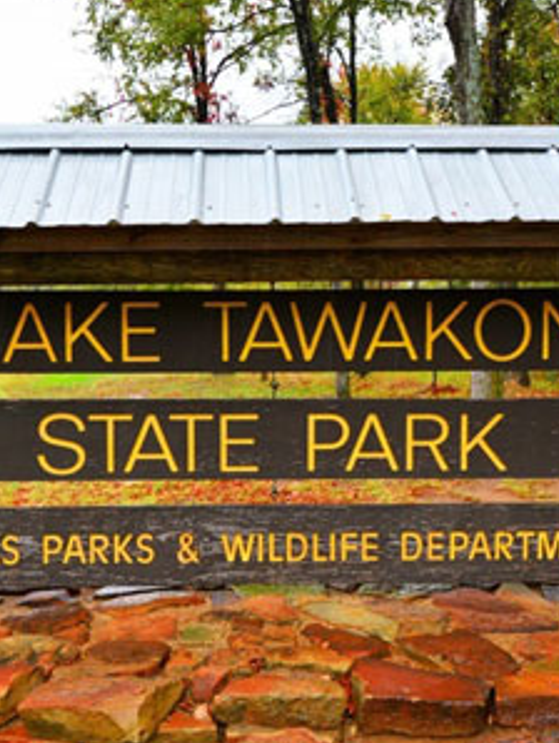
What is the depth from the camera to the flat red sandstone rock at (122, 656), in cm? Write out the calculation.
Opposite edges: (84, 656), (169, 656)
Actual size across the view: about 36.1 cm
Size in the image = 169 - 84 = 85 px
Focal length: about 760 px
Depth = focal length * actual size / size in the image = 760 * 36.1 / 85 = 322.8 cm
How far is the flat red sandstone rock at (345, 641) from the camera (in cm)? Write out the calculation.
Opposite edges: (301, 630), (390, 652)
Actual size across the view: about 40.7 cm
Size in the image = sqrt((390 - 301)^2 + (652 - 630)^2) = 92 px
Depth = focal length * actual size / size in the image = 760 * 40.7 / 92 = 336.2 cm
